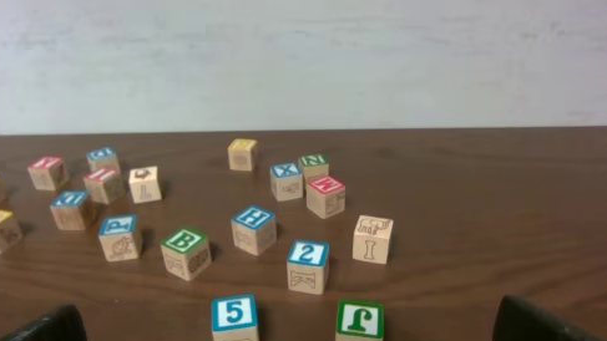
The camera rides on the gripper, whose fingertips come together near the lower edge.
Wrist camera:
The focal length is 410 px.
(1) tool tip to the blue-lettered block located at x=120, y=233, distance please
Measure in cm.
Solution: Approximately 30.1 cm
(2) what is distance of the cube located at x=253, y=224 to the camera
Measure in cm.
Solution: Approximately 36.1 cm
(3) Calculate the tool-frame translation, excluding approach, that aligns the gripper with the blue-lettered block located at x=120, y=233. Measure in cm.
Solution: Left: 14.5 cm / down: 11.2 cm
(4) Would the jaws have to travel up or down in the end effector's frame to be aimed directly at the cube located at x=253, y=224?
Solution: Down
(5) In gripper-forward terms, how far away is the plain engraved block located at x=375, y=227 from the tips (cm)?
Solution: Approximately 23.5 cm
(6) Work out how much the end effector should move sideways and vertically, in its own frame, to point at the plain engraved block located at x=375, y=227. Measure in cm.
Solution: Right: 8.0 cm / down: 10.2 cm
